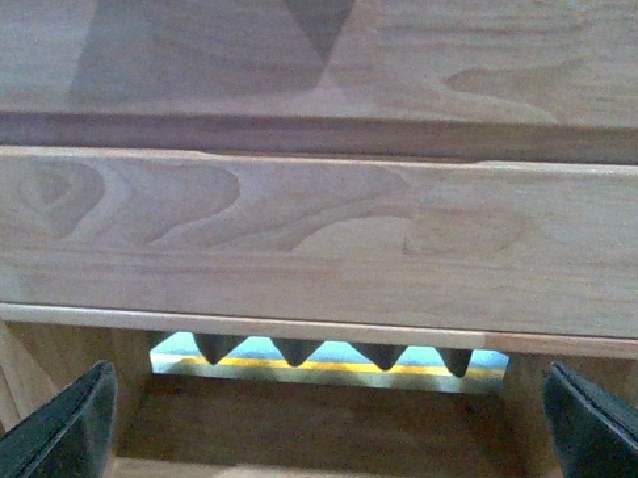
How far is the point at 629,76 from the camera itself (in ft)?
1.046

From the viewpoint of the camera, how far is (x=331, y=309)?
415 millimetres

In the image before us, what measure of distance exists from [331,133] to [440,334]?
18.6 cm

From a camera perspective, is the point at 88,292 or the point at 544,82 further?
the point at 88,292

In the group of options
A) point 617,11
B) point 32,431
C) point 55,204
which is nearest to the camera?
point 32,431

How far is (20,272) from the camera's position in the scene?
0.410 meters

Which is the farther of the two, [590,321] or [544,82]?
[590,321]

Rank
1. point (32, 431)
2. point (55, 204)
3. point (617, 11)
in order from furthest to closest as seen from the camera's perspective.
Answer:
point (55, 204) > point (617, 11) > point (32, 431)

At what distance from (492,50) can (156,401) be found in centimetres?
61.8

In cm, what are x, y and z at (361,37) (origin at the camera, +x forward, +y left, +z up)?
(31.2, -2.4, 11.7)

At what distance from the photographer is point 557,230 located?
371 millimetres

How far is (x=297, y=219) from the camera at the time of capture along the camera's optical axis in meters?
0.373

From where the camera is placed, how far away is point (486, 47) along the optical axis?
12.36 inches

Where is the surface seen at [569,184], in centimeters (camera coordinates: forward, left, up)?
(35.3, -16.2, 3.5)

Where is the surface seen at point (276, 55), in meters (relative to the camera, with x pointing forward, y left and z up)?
(0.316, 0.026, 0.109)

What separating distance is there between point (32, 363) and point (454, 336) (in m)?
0.384

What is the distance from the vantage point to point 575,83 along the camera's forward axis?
0.321 metres

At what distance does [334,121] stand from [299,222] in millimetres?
78

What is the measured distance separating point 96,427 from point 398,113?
0.280 metres

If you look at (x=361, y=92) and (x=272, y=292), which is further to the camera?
(x=272, y=292)

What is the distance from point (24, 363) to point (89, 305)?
0.113 m

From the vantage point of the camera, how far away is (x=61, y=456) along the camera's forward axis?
0.075 metres

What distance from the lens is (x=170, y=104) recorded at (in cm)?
33.1
